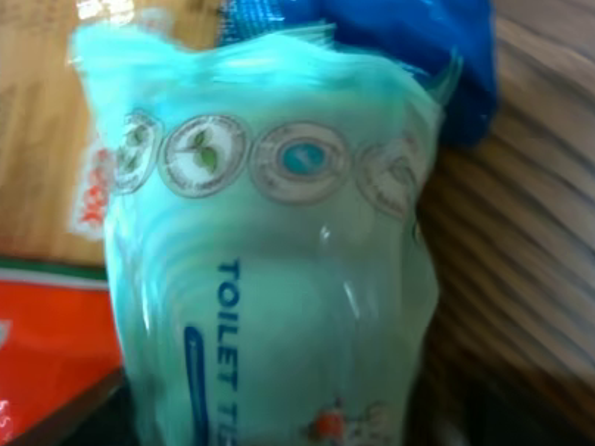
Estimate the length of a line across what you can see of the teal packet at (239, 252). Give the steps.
Physical size ~ 5.3 cm
Opposite edges: (106, 252), (426, 252)
Size in pixels = 426 - 106 = 320 px
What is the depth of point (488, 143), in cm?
10.2
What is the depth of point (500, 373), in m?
0.100
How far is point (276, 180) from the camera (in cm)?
7.0
